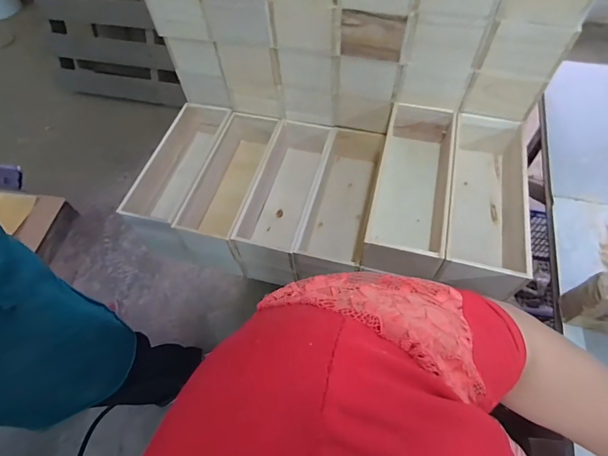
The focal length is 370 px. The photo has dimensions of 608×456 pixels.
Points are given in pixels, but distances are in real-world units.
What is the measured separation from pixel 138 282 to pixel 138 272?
0.04 meters

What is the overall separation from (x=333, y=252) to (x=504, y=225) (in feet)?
1.07

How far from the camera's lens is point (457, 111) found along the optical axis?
29.06 inches

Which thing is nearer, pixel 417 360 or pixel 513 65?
pixel 417 360

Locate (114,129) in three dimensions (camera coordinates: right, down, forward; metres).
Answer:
(-0.896, -0.466, 1.762)

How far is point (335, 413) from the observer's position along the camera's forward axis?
119 mm

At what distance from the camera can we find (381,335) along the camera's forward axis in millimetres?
151

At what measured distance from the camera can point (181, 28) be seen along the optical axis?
75.3 cm

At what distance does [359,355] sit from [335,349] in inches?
0.40

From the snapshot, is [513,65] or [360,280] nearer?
[360,280]

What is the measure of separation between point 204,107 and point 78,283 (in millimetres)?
884

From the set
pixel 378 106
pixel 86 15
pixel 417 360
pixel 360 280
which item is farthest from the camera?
pixel 86 15

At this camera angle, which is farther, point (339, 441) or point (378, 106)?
point (378, 106)

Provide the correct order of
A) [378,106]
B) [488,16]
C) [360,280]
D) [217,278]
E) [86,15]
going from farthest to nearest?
1. [86,15]
2. [217,278]
3. [378,106]
4. [488,16]
5. [360,280]

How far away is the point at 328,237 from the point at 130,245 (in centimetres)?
101.1

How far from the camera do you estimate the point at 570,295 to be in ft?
1.77

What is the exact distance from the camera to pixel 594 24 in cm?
210.9

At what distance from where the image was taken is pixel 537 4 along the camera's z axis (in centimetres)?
55.6

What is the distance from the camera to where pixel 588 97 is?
78.0 cm

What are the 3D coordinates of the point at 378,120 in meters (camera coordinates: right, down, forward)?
(0.161, -0.233, 0.806)

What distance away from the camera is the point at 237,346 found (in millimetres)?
161

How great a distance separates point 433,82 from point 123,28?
6.162 ft

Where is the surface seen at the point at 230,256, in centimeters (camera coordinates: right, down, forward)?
(-15.4, 5.9, 78.3)
